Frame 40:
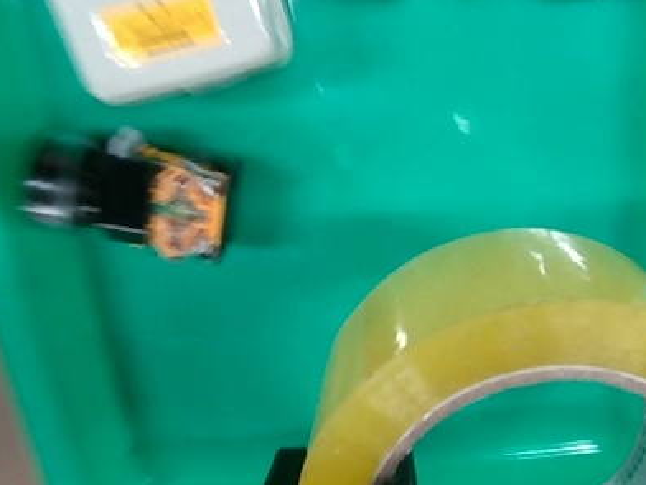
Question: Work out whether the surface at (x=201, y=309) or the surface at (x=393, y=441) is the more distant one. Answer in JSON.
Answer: {"value": "surface at (x=201, y=309)"}

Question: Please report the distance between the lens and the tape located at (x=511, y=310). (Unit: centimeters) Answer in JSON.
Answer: {"value_cm": 12.1}

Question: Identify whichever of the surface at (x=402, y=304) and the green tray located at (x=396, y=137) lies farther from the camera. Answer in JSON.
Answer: {"value": "green tray located at (x=396, y=137)"}

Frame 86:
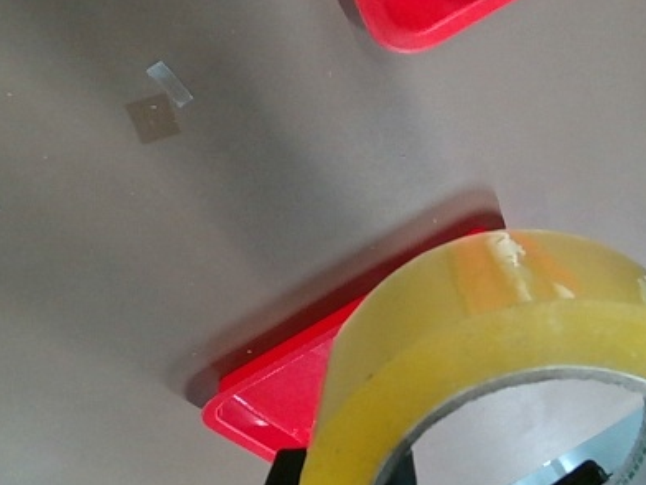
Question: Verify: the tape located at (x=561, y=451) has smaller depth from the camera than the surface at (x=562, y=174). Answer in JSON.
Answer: {"value": false}

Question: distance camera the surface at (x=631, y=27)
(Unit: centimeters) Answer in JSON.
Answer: {"value_cm": 47.4}

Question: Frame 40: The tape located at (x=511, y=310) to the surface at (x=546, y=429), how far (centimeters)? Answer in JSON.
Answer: {"value_cm": 17.6}

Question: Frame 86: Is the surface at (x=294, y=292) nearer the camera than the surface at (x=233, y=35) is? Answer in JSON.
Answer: {"value": false}

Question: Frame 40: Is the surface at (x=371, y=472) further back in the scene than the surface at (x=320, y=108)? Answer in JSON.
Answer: {"value": false}

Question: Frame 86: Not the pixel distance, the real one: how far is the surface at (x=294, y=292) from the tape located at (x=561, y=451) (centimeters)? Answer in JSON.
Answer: {"value_cm": 85.2}

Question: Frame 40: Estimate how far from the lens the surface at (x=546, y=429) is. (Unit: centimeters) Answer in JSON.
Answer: {"value_cm": 27.0}

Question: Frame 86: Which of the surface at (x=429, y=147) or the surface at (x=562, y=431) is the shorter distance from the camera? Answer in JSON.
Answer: {"value": "surface at (x=429, y=147)"}

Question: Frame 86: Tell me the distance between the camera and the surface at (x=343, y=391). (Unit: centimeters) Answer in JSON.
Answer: {"value_cm": 13.1}

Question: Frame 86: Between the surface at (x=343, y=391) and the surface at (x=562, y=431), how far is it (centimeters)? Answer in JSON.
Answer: {"value_cm": 109.9}

